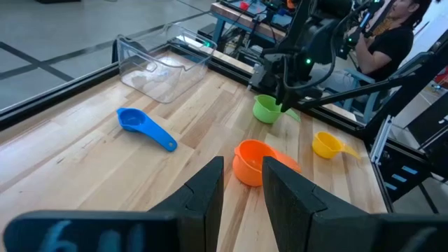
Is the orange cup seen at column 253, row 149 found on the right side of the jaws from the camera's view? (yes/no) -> yes
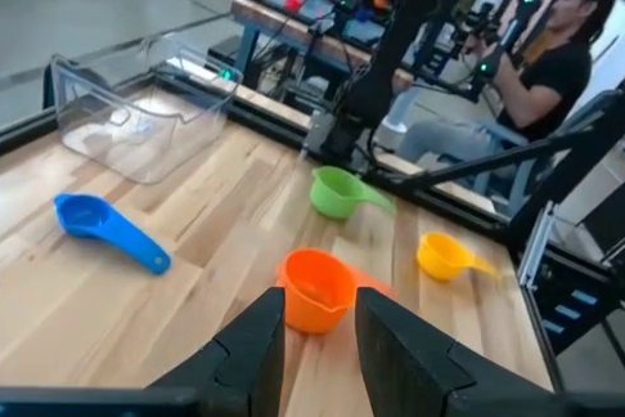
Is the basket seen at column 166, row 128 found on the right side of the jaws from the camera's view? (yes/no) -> no
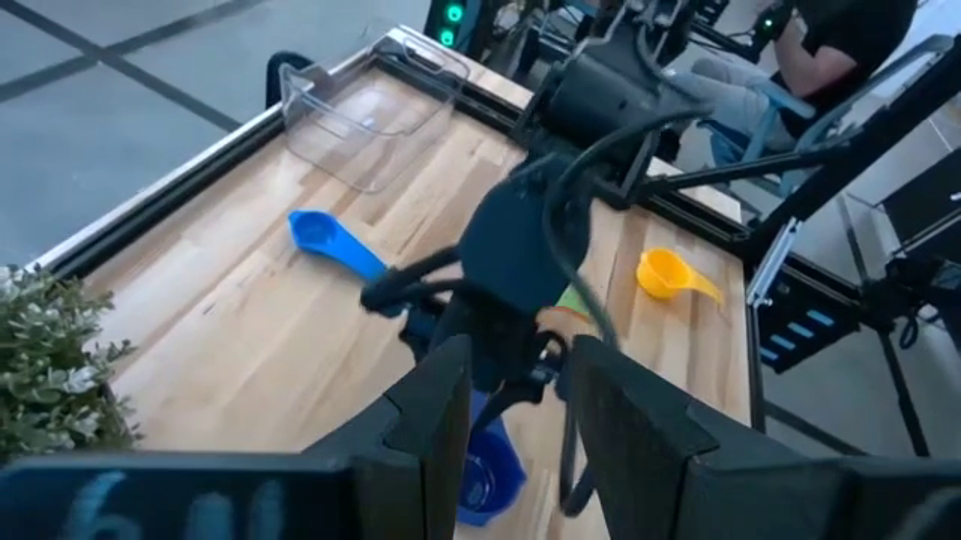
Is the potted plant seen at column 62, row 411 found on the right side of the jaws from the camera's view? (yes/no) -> no
